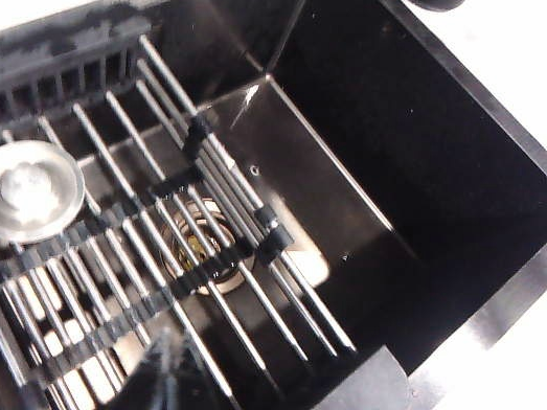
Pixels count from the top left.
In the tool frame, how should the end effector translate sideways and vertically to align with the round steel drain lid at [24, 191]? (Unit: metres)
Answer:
0.145 m to the left, 0.121 m down
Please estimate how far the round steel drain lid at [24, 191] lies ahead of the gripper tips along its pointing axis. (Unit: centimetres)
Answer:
about 24.5 cm
